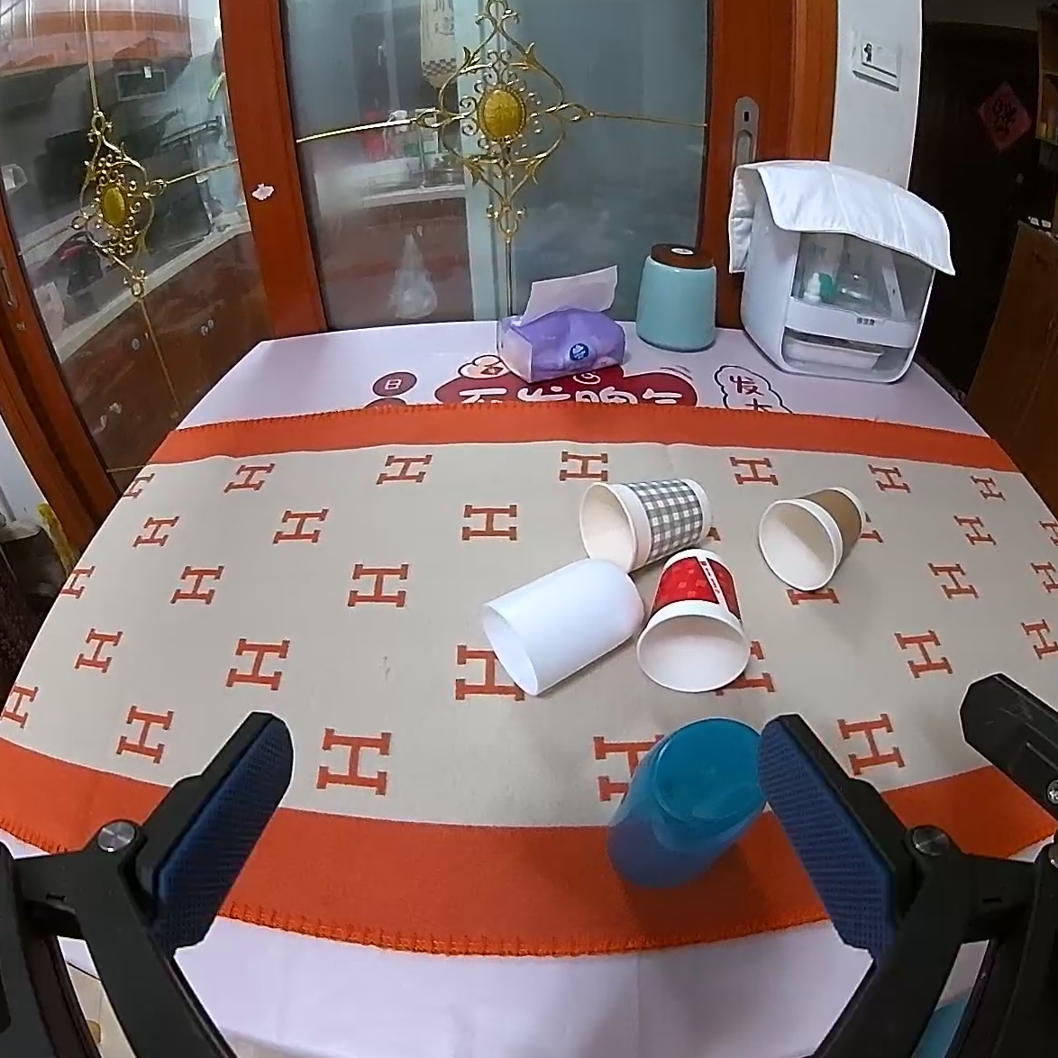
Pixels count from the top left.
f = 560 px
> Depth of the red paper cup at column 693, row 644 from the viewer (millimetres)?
337 mm.
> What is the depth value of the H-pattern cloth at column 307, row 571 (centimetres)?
Estimated at 43 cm.
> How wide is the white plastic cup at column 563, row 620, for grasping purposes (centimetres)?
Approximately 6 cm.
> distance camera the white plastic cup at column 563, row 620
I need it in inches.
It's roughly 13 in from the lens.
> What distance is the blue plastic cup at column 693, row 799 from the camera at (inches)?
It's 8 in away.
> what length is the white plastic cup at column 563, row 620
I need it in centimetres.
It's 10 cm long.
